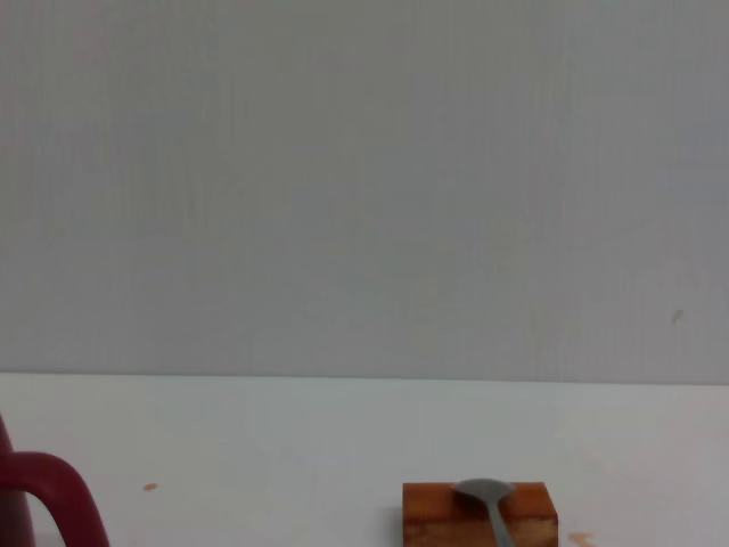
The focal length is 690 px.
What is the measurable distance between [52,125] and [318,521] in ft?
1.033

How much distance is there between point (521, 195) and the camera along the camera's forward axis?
1.443 feet

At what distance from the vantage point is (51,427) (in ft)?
1.350

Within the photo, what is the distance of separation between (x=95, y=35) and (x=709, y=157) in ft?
1.267

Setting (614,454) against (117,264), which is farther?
(117,264)

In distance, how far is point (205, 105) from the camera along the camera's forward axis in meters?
0.441

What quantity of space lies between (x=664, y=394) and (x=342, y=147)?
260 millimetres

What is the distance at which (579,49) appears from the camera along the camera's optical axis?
16.22 inches

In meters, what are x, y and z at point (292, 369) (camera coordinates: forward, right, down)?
(0.489, -0.057, 0.067)

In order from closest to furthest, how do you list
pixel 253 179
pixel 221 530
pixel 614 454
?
pixel 221 530 < pixel 614 454 < pixel 253 179

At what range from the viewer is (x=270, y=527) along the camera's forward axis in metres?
0.303

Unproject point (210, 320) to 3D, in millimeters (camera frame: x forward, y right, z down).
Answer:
(485, -114, 32)

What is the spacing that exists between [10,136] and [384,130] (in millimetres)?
249

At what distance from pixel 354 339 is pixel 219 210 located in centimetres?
12.7

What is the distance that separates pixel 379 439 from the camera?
0.389m

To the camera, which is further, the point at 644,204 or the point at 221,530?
the point at 644,204

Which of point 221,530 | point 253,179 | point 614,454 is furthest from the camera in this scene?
point 253,179

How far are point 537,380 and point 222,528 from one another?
0.249 m

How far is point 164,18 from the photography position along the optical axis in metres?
0.427

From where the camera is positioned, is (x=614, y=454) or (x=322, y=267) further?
(x=322, y=267)

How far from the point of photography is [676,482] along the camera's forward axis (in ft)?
1.109

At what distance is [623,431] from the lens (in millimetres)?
396

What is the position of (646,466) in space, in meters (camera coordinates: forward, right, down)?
(0.354, 0.139, 0.097)
